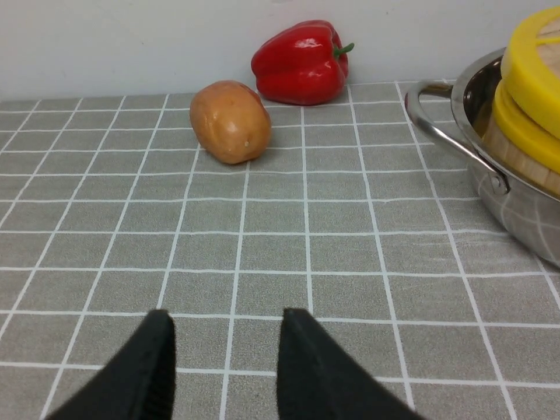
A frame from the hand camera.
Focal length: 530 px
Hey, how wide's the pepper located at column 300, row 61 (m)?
Approximately 0.088m.
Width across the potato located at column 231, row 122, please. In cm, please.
Approximately 6.0cm.
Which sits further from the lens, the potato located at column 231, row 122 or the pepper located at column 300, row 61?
The pepper.
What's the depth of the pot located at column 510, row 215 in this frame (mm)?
Approximately 324mm.
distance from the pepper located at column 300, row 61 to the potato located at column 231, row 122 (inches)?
Approximately 4.6in.
